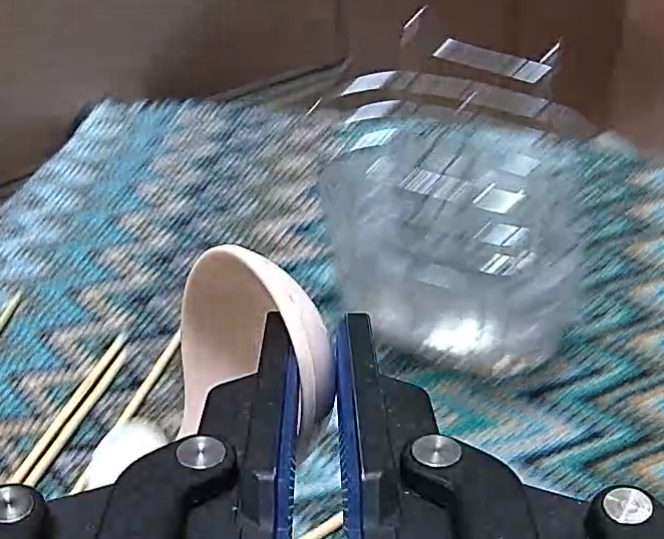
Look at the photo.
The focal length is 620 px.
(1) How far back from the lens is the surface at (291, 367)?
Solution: 10.6 centimetres
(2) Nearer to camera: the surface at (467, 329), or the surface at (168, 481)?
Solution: The surface at (168, 481)
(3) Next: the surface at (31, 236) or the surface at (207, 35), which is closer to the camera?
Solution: The surface at (31, 236)
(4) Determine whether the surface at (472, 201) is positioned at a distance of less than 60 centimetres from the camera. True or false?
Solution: True
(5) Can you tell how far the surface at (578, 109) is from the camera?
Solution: 106.1 centimetres
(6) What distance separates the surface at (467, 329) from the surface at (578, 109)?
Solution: 89.5 centimetres
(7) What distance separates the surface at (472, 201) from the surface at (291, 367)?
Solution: 17.4 centimetres
